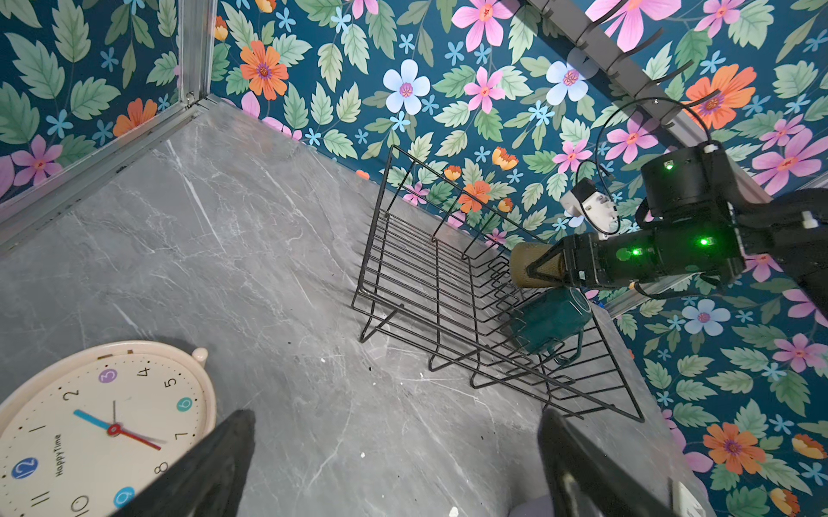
the cream clock located at x=89, y=430 left-right relation to gripper:
left
the cream clock located at x=89, y=430 offset from the gripper tips along pointing direction (cm):
7.3
